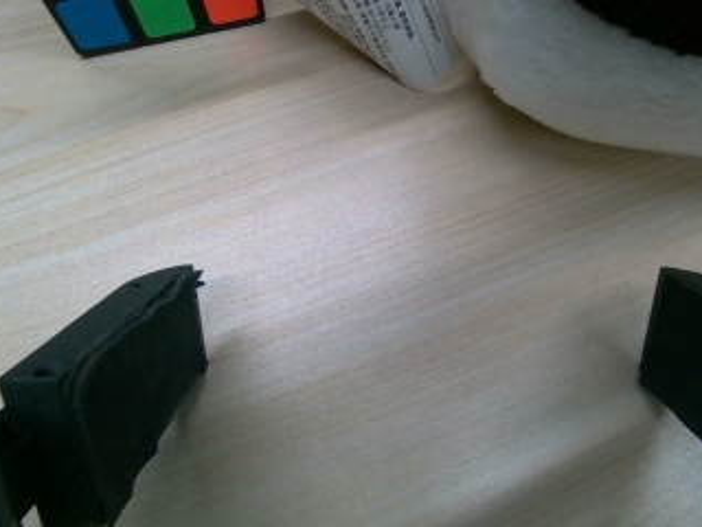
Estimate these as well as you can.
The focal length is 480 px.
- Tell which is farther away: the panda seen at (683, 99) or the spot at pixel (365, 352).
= spot at pixel (365, 352)
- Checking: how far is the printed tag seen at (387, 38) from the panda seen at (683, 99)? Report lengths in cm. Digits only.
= 7.2
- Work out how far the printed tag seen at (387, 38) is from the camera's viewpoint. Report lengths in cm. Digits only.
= 12.0
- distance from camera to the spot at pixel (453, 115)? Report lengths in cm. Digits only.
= 12.8
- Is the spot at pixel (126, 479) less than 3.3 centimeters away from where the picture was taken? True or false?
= false
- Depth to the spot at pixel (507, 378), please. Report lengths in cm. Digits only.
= 9.7
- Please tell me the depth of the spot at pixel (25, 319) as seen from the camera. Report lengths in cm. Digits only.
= 10.9
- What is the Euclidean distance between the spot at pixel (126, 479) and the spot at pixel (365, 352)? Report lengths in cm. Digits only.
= 4.9
